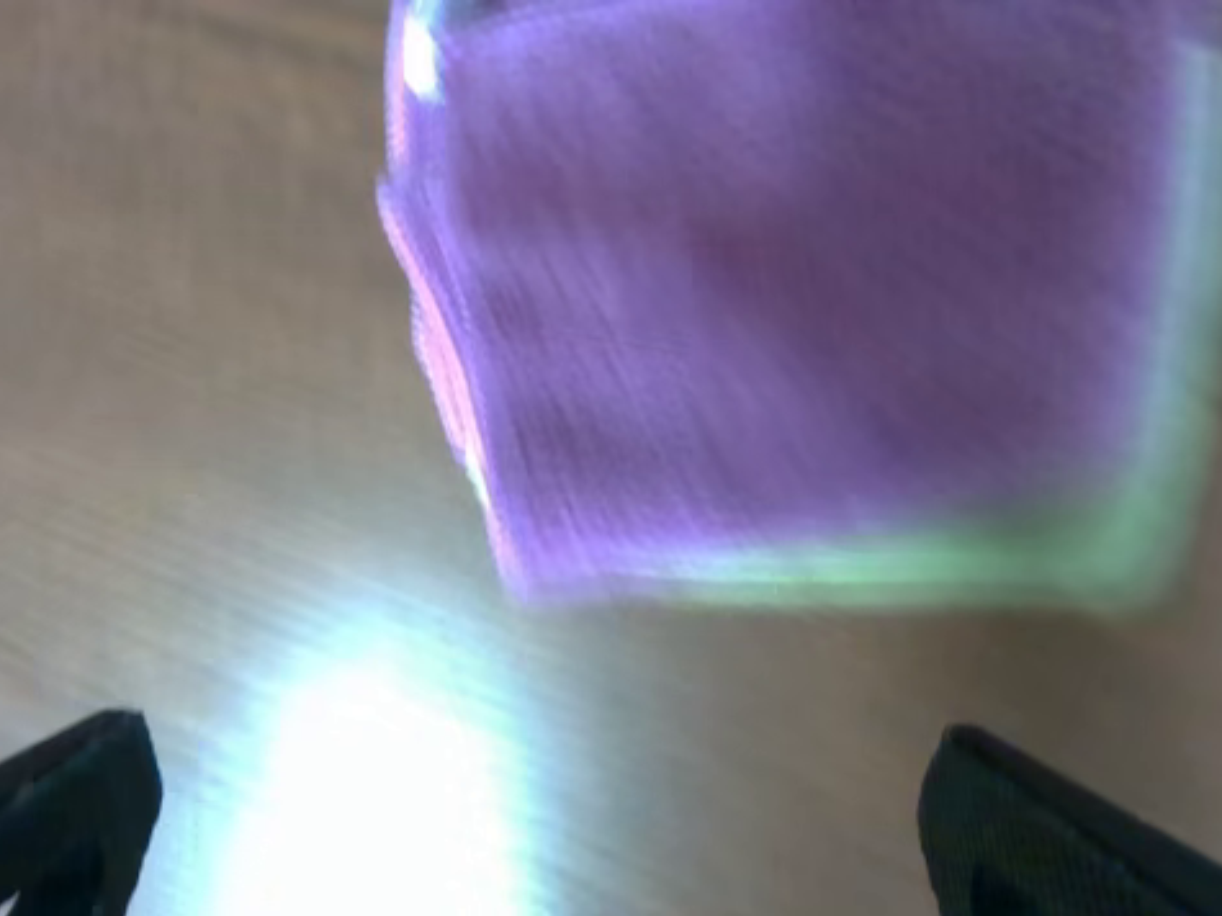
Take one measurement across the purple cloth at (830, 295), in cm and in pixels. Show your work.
Physical size ≈ 19.2 cm
Edge pixels: (418, 295), (1156, 295)
Size in the image = 1156 - 418 = 738 px
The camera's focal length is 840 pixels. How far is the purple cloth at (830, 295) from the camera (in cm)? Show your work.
Distance = focal length · physical size / size in the image = 840 · 19.2 / 738 = 21.9 cm
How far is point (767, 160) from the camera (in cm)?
21.1
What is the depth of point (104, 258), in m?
0.233
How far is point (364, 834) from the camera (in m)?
0.239
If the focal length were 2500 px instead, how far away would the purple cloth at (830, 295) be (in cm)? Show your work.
Distance = focal length · physical size / size in the image = 2500 · 19.2 / 738 = 65.0 cm
